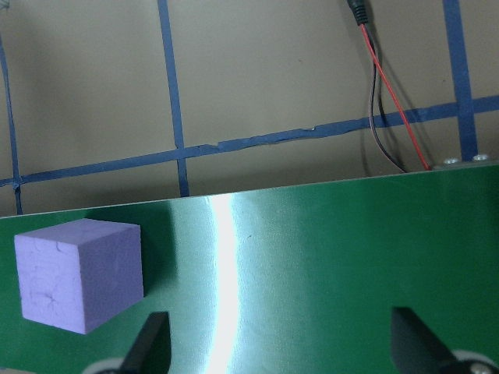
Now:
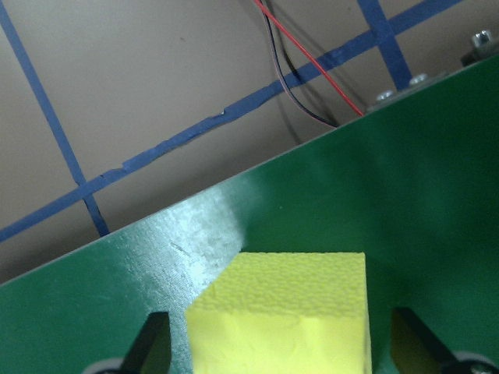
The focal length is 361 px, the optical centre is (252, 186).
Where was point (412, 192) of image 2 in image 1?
[449, 239]
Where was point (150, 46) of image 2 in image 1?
[272, 58]
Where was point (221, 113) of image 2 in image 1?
[312, 129]
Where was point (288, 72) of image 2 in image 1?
[378, 114]
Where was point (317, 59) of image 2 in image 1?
[405, 111]
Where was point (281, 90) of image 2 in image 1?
[367, 126]
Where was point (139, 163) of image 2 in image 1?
[232, 146]
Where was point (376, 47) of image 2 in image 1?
[455, 118]
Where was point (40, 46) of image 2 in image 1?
[183, 30]
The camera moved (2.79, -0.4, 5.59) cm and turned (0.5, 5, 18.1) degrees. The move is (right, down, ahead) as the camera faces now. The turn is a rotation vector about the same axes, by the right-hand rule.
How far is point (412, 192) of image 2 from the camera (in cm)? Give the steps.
Same point in image 1: (449, 239)
Lens distortion: small
Without the rotation = (449, 239) rotated by (-0.5, -5, -18.1) degrees = (417, 183)
Disparity in y = 183 − 192 = -9 px, too small to triangulate
Depth by eye ≈ 15.1 cm
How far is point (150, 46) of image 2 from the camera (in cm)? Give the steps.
Same point in image 1: (272, 58)
Lens distortion: small
Without the rotation = (272, 58) rotated by (-0.5, -5, -18.1) degrees = (201, 66)
Disparity in x = 201 − 150 = 51 px
Pixels from centre = 201 − 252 = -51 px
Depth = (focal length × move right − pixels from centre × move ahead) ÷ disparity = (361 × 2.79 − (-51) × 5.59) ÷ 51 = (1007.19 − (-285.09)) ÷ 51 = 1292.28 ÷ 51 = 25.3 cm
